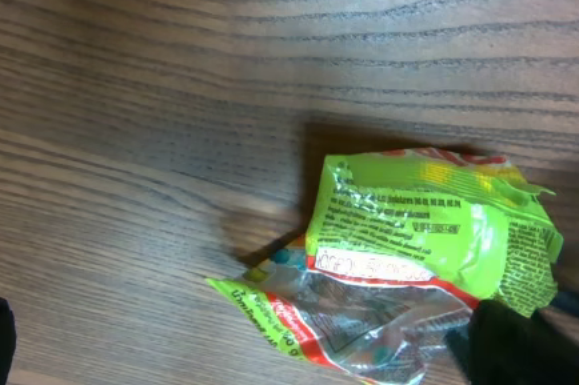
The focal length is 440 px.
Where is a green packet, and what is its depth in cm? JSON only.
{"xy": [434, 237], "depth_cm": 16.2}
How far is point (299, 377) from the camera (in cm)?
26.6
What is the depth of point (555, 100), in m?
0.188
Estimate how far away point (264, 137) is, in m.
0.205
